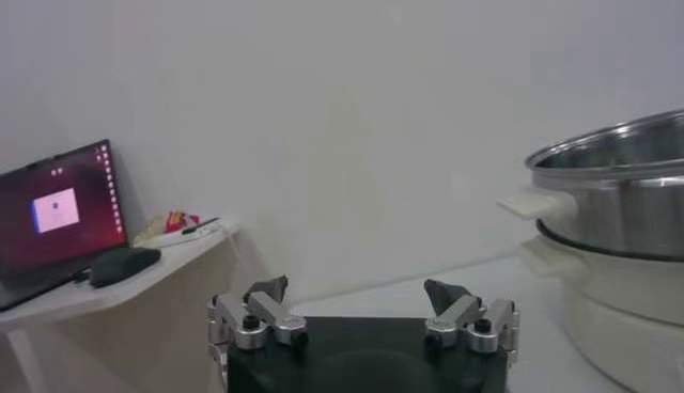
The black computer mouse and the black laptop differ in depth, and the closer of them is the black computer mouse.
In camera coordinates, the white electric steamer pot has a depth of 0.28m.
